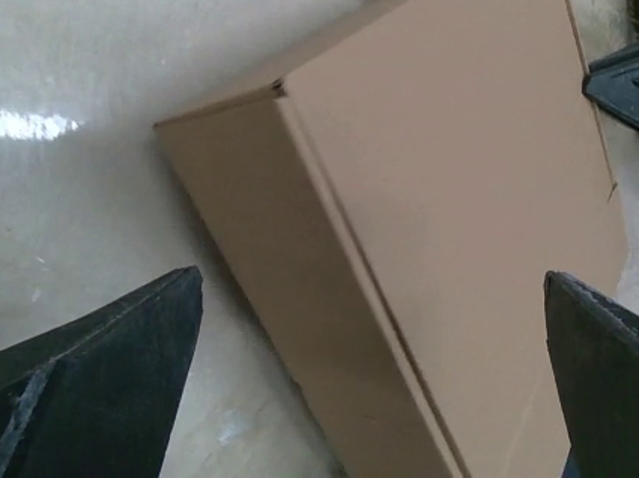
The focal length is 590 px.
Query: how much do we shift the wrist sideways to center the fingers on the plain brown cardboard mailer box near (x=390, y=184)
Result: 5 mm right
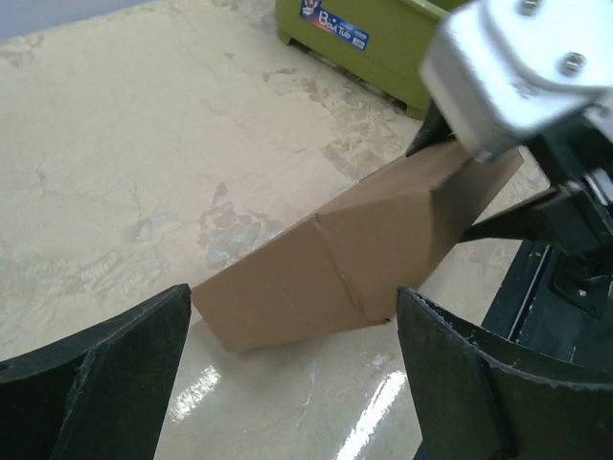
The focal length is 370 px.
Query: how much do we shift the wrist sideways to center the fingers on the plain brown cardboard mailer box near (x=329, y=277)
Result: 17 mm right
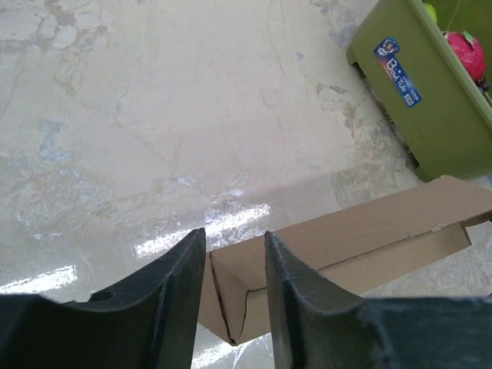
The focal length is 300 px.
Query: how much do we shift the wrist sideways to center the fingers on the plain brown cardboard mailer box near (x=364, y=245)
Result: 90 mm right
